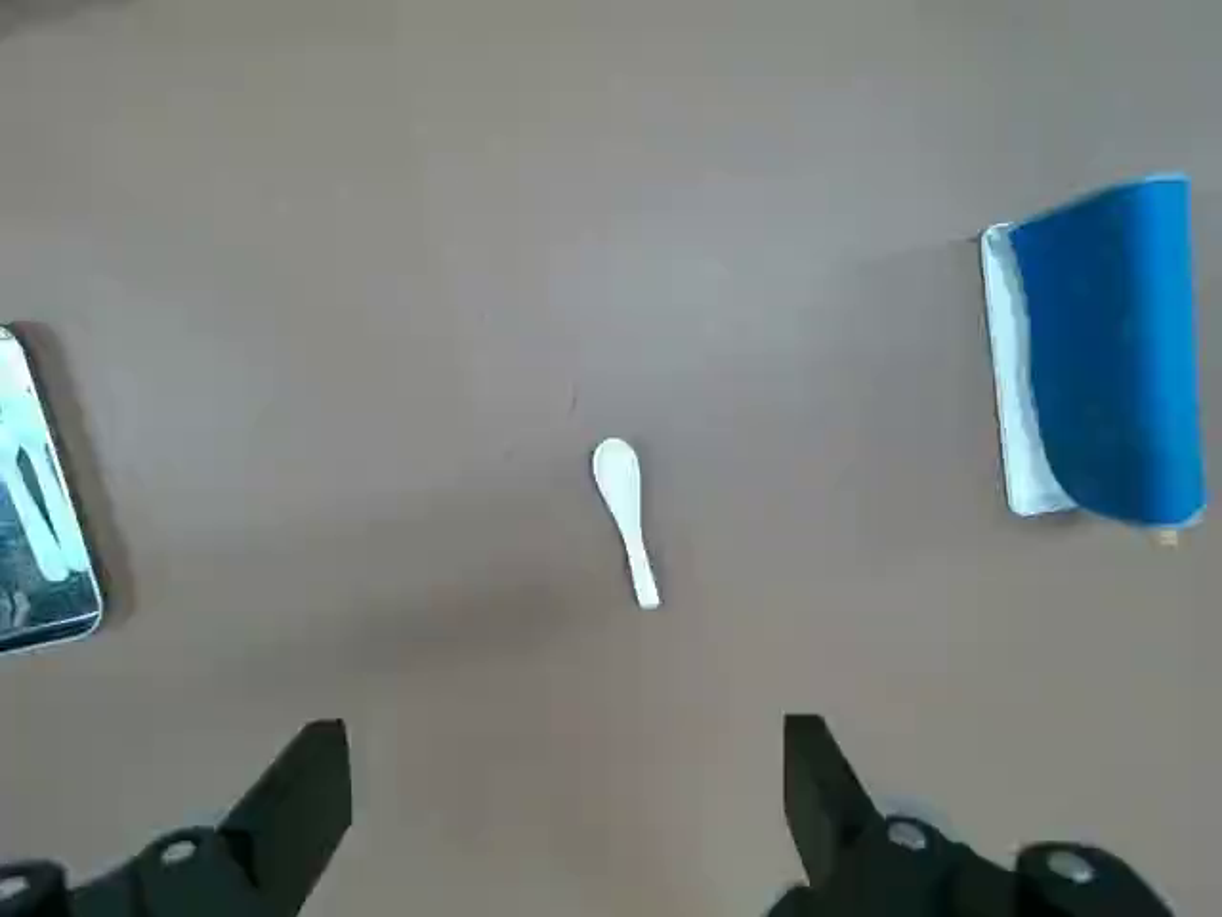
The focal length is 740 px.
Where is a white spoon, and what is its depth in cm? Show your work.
Pixel: (617, 469)
Endpoints: (611, 438), (638, 604)
Size in pixels = sqrt((638 - 611)^2 + (604 - 438)^2) = 168 px
Physical size: about 14.3 cm
Distance = focal length * physical size / size in pixels = 740 * 14.3 / 168 = 63.0 cm
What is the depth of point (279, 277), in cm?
59.2
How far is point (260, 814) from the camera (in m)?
0.107
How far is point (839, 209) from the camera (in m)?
0.590
